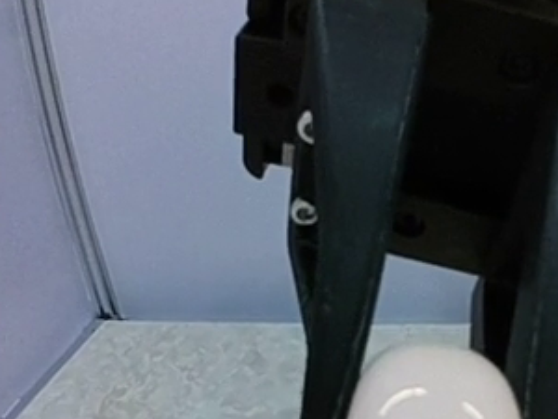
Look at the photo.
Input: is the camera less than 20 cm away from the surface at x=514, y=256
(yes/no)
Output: Yes
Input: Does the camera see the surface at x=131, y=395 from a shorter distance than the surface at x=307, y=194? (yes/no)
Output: No
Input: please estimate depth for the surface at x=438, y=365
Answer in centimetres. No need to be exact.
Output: ~7 cm
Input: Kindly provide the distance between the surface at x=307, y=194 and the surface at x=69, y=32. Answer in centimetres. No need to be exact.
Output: ~90 cm
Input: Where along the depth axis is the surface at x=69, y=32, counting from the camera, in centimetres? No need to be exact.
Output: ~92 cm
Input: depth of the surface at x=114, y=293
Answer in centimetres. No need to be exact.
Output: ~108 cm
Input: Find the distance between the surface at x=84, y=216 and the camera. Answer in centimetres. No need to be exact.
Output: ~103 cm
